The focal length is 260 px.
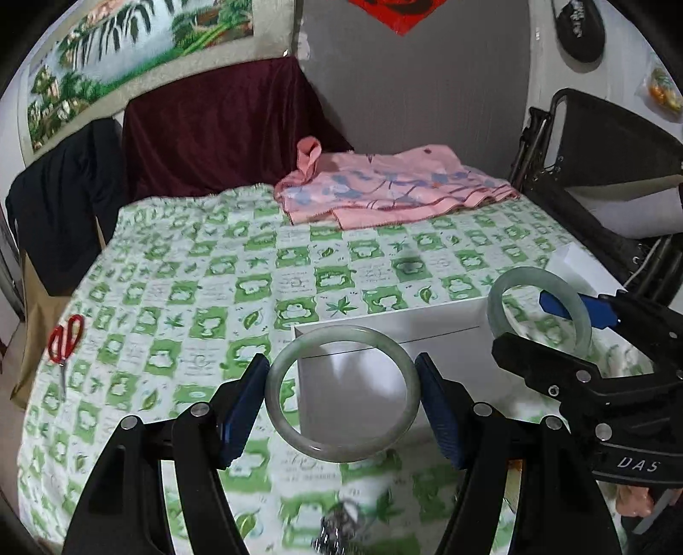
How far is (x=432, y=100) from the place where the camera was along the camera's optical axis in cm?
58.8

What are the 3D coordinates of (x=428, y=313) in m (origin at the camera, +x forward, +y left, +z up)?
(0.208, -0.070, -0.018)

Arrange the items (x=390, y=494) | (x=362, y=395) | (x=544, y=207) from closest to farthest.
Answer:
(x=390, y=494), (x=362, y=395), (x=544, y=207)

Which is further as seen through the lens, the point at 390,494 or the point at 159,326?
the point at 159,326

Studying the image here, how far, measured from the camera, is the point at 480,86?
0.545 meters

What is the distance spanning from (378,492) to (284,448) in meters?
0.073

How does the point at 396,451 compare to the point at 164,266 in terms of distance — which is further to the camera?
the point at 164,266

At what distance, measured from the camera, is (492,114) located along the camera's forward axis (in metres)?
0.608

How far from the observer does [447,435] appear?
0.072 metres

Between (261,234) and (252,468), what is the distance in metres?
0.305

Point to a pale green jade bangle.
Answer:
(341,452)

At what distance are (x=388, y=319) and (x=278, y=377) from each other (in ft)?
0.372

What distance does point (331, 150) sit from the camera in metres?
0.644

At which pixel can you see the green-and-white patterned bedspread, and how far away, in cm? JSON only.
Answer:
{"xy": [179, 299], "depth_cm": 27.1}

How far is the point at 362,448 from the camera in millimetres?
95

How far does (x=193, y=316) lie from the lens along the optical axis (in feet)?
0.826

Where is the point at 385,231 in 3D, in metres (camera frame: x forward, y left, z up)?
(0.369, -0.061, 0.086)

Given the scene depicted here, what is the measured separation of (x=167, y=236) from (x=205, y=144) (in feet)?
0.707

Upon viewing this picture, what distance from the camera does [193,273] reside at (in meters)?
0.304
